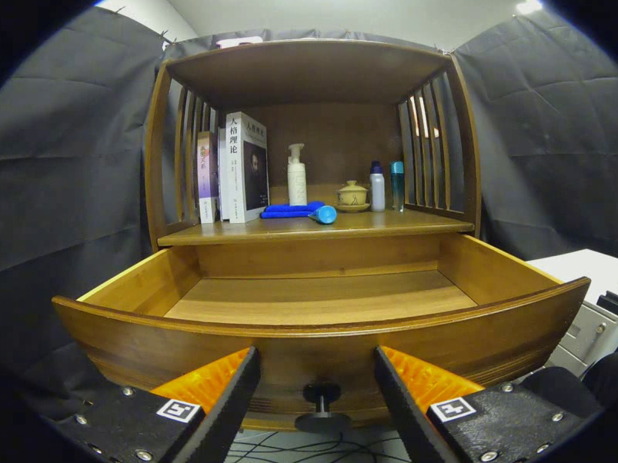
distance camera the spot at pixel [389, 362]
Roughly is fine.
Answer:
Maybe 11 cm.
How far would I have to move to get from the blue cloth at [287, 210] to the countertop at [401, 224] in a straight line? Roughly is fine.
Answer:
Straight line: 26 cm.
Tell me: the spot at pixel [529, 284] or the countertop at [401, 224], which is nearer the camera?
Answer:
The spot at pixel [529, 284] is closest.
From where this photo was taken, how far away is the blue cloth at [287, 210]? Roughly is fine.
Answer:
Roughly 56 cm.
